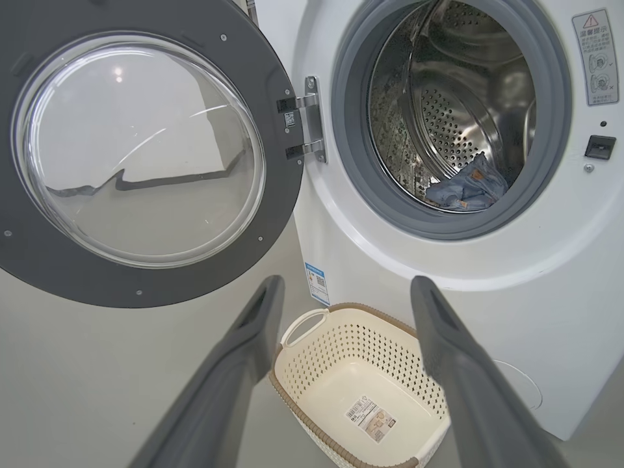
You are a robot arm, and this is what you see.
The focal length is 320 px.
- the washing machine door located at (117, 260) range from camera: 37 centimeters
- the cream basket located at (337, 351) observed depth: 62 centimeters
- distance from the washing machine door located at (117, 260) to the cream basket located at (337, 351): 42 centimeters
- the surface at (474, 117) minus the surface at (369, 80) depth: 16 centimeters
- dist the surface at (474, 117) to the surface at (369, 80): 30 centimeters
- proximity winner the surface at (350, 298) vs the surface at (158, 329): The surface at (350, 298)
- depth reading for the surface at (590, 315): 33 centimeters
